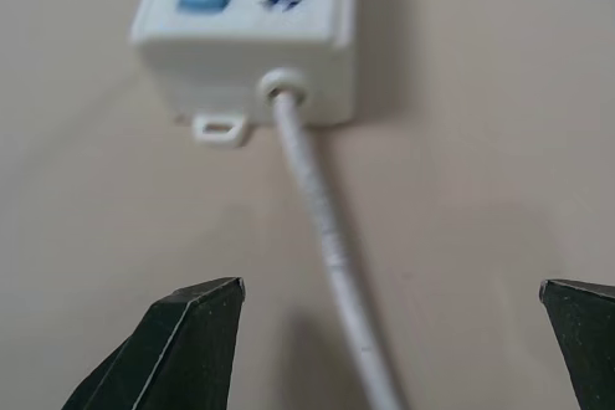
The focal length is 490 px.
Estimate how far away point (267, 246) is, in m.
0.148
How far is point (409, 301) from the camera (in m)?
0.141
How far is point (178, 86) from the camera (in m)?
0.146
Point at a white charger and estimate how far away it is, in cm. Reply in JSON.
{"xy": [239, 25], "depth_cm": 13.3}
